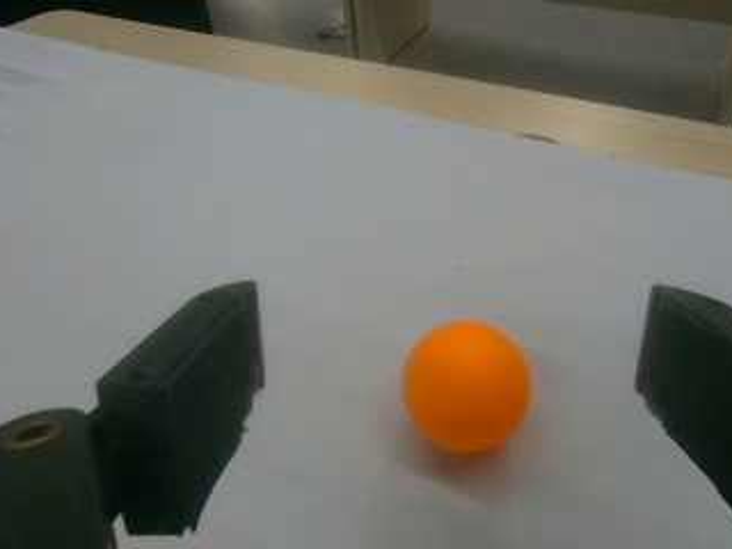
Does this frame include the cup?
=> Nope
